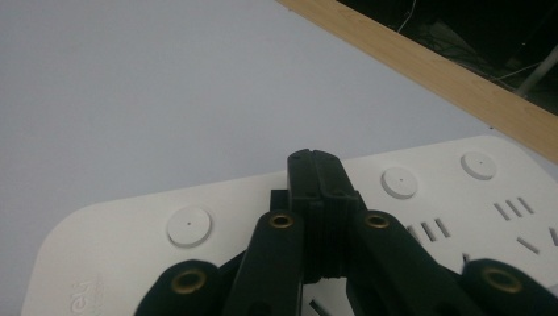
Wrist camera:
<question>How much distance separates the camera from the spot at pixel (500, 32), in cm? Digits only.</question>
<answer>130.1</answer>
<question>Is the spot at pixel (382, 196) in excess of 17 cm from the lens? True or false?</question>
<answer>False.</answer>
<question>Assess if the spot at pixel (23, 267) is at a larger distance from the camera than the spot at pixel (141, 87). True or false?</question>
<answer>False.</answer>
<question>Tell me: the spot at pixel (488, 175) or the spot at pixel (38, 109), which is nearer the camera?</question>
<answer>spot at pixel (488, 175)</answer>
